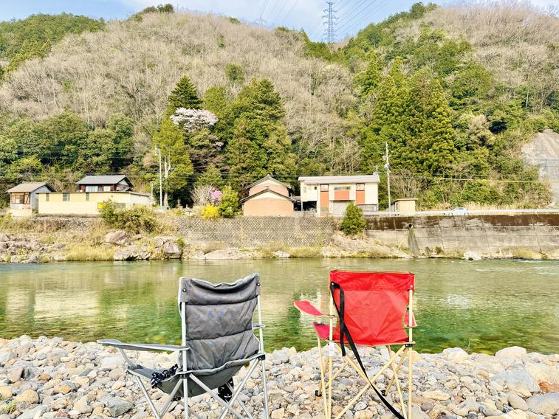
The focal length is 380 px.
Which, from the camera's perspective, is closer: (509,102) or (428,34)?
(509,102)

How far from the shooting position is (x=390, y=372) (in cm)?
317

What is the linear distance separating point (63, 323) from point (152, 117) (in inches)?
1376

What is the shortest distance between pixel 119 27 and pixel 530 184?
61.1 metres

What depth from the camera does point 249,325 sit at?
7.69ft

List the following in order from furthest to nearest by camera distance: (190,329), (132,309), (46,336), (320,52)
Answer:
1. (320,52)
2. (132,309)
3. (46,336)
4. (190,329)

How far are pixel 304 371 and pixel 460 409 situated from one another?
124 centimetres

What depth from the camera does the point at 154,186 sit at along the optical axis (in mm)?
29269

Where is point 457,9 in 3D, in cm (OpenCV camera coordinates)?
(2727, -3073, 5762)

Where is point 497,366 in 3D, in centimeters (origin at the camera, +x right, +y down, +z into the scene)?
(193, 140, 333)

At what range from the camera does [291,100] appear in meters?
41.2

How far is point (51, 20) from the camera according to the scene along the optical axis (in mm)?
62651

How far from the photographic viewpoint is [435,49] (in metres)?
42.3

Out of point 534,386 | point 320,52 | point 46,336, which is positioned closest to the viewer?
point 534,386

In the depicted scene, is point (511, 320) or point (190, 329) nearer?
point (190, 329)

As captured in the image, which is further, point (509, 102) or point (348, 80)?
point (348, 80)

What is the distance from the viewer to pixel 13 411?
8.04 ft

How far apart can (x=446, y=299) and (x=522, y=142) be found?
3019 centimetres

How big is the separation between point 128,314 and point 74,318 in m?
0.89

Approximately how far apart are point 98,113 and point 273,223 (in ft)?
84.0

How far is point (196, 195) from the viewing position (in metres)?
28.8

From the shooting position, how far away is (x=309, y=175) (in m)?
32.3

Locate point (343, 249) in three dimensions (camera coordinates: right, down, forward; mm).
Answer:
(3702, 2322, 21681)
